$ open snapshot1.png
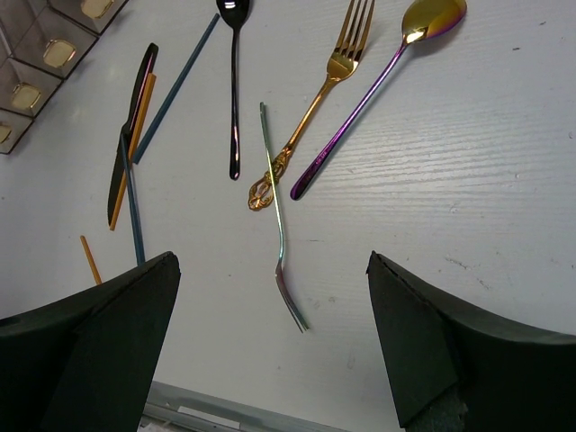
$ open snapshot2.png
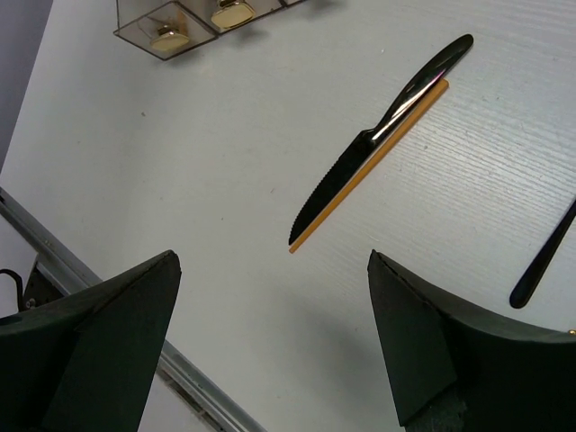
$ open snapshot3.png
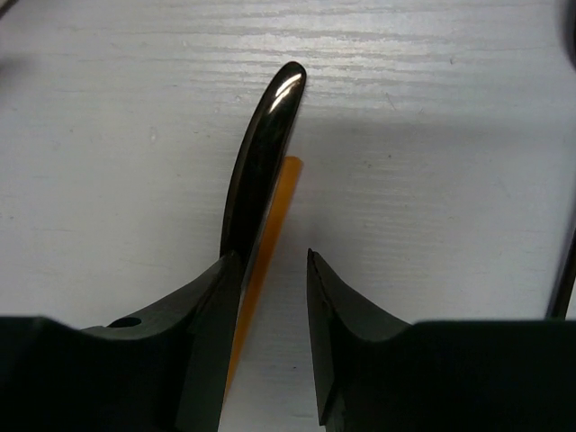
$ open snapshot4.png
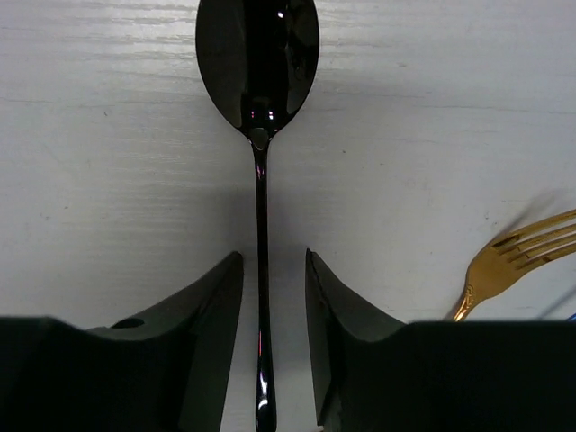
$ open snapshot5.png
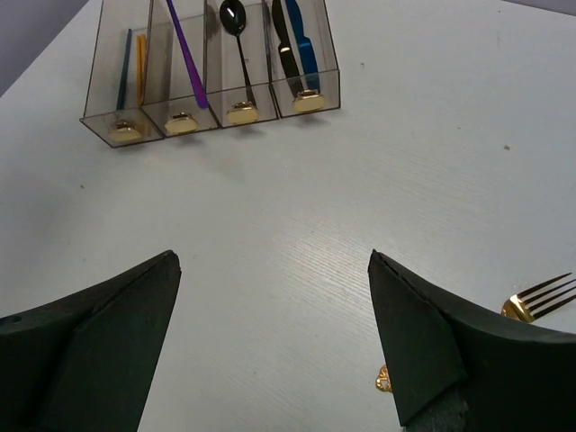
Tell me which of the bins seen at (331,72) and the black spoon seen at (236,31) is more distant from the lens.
Farther: the black spoon
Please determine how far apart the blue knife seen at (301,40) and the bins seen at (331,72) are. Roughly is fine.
They're about 135 millimeters apart.
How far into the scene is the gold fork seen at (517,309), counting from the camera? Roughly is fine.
The gold fork seen at (517,309) sits about 331 millimeters away.
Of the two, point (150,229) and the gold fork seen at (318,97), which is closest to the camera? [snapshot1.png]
I'd say the gold fork seen at (318,97).
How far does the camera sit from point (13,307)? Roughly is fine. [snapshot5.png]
The depth is 421 millimeters.
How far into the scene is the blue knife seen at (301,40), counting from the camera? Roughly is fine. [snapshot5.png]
Close to 488 millimeters.
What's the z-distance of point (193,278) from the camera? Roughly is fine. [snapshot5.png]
Close to 397 millimeters.
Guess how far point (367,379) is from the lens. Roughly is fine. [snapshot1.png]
Roughly 283 millimeters from the viewpoint.
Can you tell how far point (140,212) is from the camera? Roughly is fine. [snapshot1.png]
That's 401 millimeters.
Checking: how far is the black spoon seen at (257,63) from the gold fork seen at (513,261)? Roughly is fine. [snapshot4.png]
They're about 145 millimeters apart.
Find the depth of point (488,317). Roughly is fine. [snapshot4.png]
That's 179 millimeters.
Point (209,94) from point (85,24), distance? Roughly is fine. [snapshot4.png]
It comes to 45 millimeters.
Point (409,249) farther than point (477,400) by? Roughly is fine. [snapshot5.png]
I'd say 304 millimeters.
